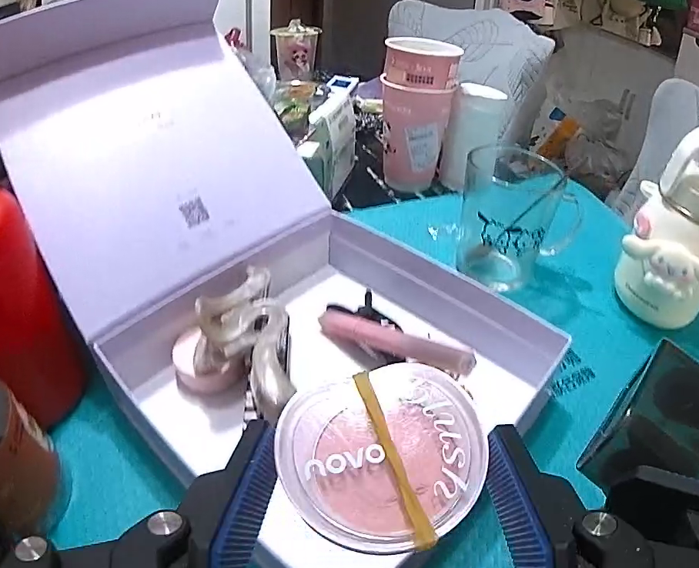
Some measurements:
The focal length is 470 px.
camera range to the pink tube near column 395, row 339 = 30.5 cm
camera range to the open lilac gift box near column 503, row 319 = 31.7 cm
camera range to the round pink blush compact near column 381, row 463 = 10.9 cm
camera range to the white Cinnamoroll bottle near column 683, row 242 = 31.4 cm
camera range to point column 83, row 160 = 29.0 cm
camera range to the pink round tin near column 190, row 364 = 30.0 cm
